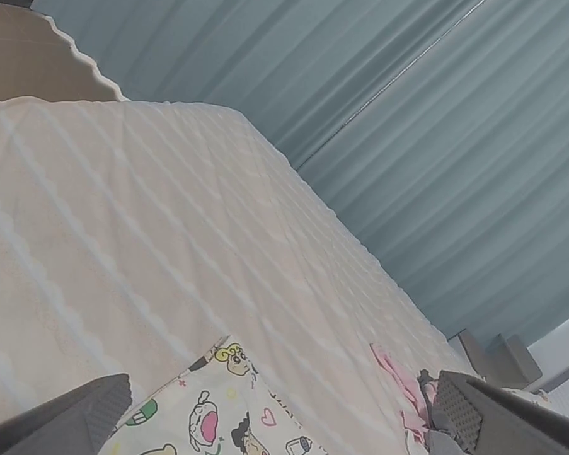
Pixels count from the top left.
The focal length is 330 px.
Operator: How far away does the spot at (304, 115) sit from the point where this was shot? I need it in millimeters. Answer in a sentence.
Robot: The spot at (304, 115) has a depth from the camera of 1341 millimeters.
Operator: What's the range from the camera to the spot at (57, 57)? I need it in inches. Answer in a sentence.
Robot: The spot at (57, 57) appears at a camera distance of 49.1 inches.
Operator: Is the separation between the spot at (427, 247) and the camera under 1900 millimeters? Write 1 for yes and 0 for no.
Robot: 1
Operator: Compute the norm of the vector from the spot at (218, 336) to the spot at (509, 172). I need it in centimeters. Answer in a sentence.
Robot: From the spot at (218, 336) to the spot at (509, 172) it is 147.2 centimeters.
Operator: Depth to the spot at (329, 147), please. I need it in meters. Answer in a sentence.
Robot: The distance between the lens and the spot at (329, 147) is 1.375 meters.
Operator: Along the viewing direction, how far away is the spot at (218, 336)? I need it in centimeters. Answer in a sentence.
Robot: The estimated depth of the spot at (218, 336) from the camera is 38.1 centimeters.
